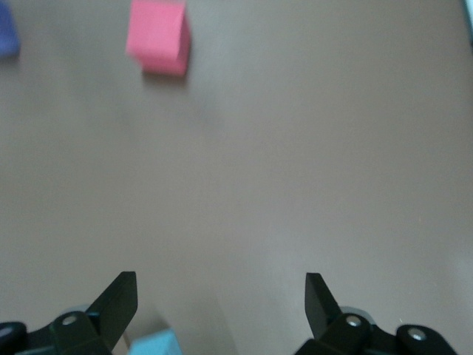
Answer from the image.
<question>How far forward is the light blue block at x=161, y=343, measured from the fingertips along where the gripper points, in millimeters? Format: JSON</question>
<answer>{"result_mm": 207}</answer>
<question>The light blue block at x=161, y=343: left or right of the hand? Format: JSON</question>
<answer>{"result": "left"}</answer>
